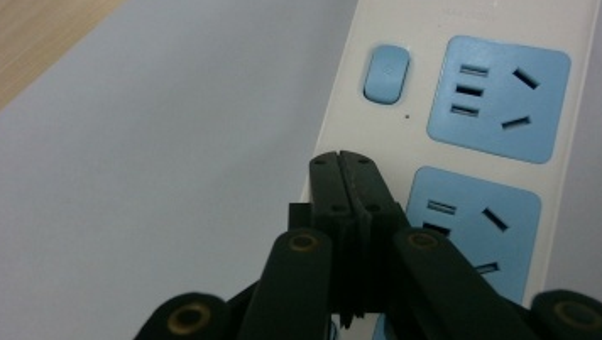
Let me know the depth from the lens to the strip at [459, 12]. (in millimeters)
112 mm.

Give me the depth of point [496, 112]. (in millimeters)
105 mm.

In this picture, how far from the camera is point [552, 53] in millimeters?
104 mm.

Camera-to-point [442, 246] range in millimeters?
69 mm.

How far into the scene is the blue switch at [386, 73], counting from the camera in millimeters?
113 mm.

